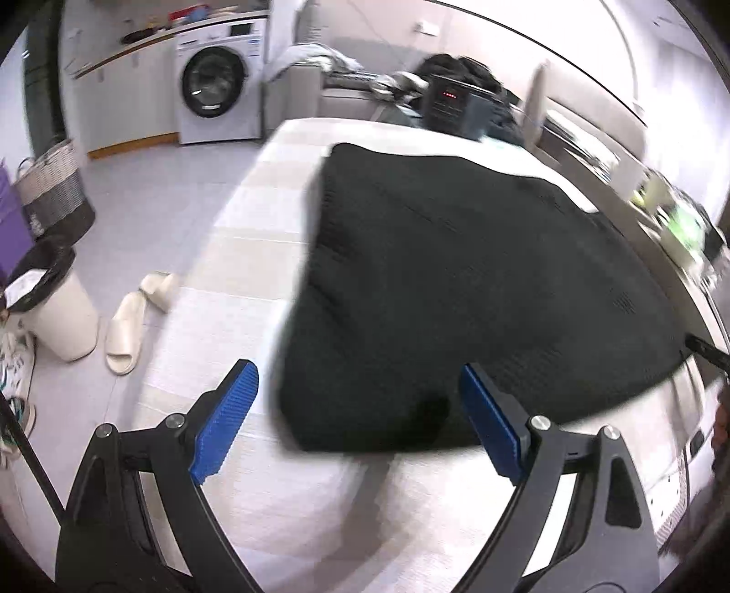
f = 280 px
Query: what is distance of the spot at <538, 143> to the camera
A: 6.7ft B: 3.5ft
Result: A: 6.7ft
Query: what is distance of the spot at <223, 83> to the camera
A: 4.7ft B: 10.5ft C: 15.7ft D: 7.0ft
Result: A: 4.7ft
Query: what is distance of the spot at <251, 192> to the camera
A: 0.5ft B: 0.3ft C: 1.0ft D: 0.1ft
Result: C: 1.0ft
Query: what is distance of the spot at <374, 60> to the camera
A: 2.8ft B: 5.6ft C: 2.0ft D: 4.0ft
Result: B: 5.6ft
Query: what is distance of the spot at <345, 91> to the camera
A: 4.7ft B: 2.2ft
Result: A: 4.7ft
